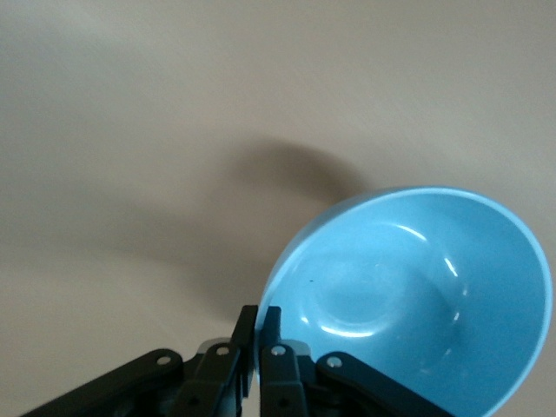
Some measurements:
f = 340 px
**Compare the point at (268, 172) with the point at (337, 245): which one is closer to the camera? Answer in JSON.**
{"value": "point at (337, 245)"}

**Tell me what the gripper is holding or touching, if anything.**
The gripper is holding a blue bowl by its rim.

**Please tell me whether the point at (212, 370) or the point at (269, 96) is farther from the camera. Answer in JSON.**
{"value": "point at (269, 96)"}

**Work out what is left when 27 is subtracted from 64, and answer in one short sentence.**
Subtracting 27 from 64 leaves 37.

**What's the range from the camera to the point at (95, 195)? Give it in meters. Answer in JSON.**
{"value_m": 0.206}

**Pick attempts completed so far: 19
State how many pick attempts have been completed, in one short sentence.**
19 pick attempts have been completed so far.

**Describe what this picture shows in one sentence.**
A black gripper pinches the edge of a shiny light blue bowl in front of a plain, pale surface with a soft shadow on it.

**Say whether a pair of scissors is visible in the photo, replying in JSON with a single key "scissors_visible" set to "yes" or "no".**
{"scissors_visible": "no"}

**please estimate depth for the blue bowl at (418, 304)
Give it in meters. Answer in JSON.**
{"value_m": 0.190}

